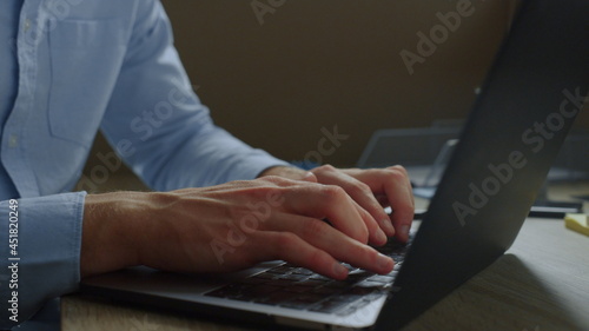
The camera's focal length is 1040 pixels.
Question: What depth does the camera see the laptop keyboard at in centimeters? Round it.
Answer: 66

